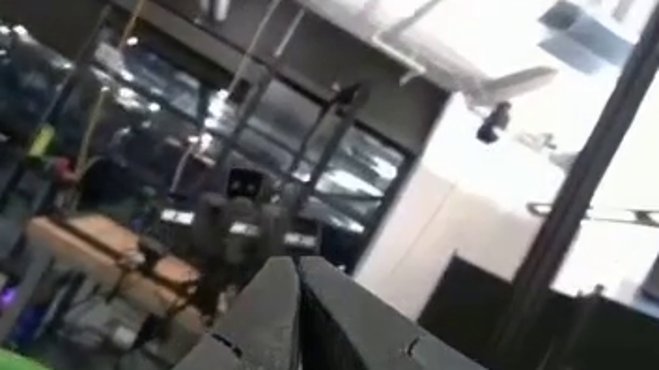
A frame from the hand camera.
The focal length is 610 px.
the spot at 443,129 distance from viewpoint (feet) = 16.9
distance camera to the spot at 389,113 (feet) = 16.8
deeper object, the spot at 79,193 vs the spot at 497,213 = spot at 497,213
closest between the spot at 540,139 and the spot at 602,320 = spot at 602,320
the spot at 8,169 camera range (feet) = 14.9
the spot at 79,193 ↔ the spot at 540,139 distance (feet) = 12.0
